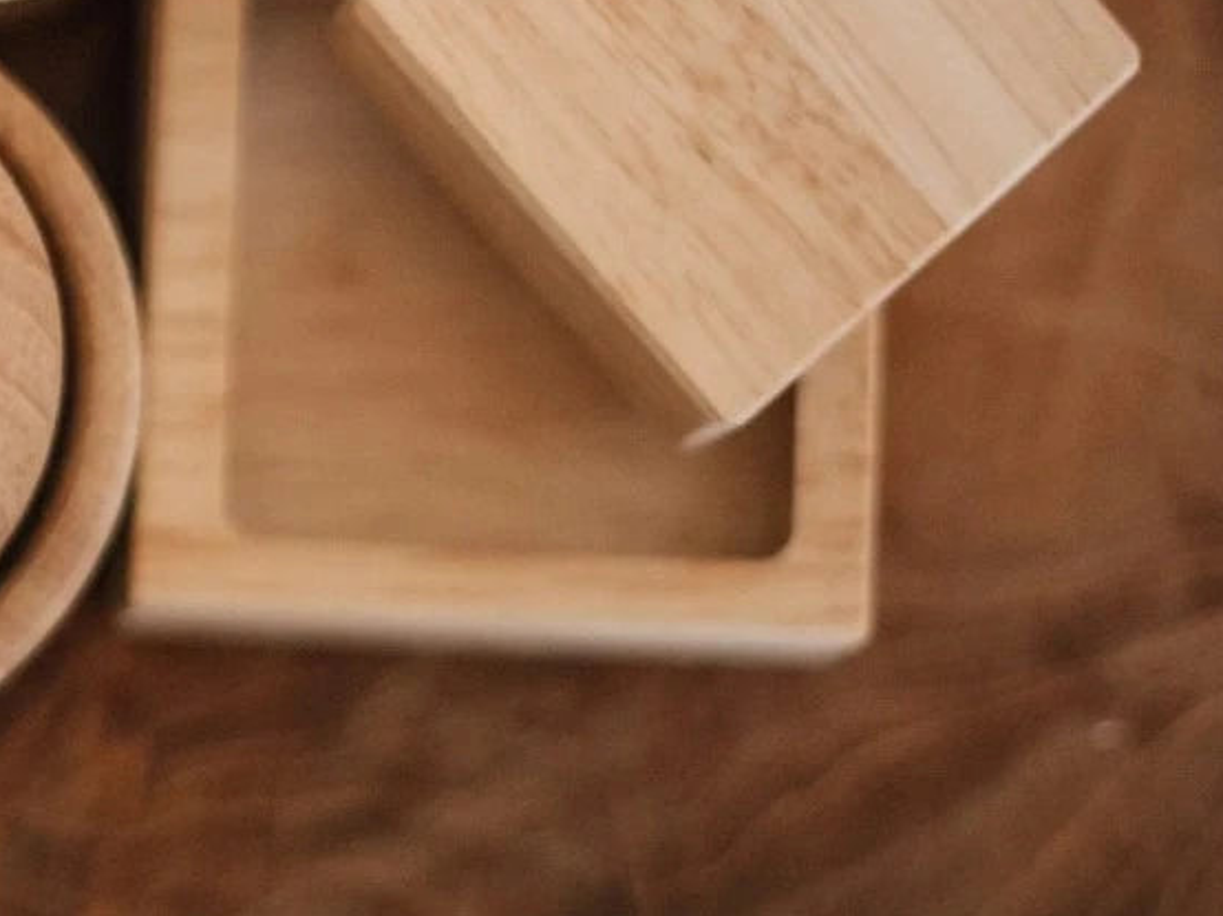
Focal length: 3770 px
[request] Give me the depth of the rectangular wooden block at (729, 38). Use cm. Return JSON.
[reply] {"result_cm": 29.5}
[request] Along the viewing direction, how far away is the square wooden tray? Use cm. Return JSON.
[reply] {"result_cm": 31.9}
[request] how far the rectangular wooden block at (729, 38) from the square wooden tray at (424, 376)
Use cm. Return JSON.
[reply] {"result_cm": 4.3}
